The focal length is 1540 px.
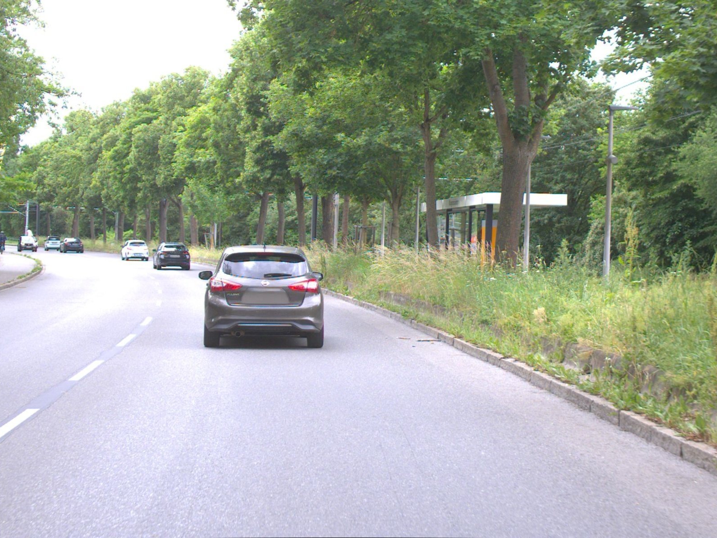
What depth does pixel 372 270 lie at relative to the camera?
4325cm

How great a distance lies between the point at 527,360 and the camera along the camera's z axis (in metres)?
18.9

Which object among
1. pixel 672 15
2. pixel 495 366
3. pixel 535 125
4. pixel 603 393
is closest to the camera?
pixel 672 15

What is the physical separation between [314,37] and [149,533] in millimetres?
19649

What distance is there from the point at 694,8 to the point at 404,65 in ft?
48.1

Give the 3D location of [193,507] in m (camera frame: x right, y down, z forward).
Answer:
(-0.97, 1.40, 9.08)

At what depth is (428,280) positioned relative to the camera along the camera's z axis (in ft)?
115

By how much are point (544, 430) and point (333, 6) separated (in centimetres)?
1558

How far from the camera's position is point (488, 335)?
22.2 meters

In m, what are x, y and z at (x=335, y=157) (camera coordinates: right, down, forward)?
(-0.69, -3.26, 45.36)

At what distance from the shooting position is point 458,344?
24264 millimetres

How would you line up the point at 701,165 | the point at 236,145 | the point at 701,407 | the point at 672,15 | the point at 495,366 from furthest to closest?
the point at 236,145, the point at 701,165, the point at 495,366, the point at 672,15, the point at 701,407

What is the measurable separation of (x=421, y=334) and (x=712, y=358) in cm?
1446

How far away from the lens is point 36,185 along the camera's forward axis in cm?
6743

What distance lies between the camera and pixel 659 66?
13.7 m

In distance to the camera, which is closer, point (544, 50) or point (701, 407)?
point (701, 407)

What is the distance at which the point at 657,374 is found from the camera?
45.7 feet

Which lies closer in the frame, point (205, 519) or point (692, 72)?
point (205, 519)

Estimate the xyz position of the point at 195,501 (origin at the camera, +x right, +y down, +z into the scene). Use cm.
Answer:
(-99, 139, 927)

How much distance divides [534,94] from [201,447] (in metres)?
19.8

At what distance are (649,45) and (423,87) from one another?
722 inches

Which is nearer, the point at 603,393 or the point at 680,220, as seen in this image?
the point at 603,393

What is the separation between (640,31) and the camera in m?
15.3
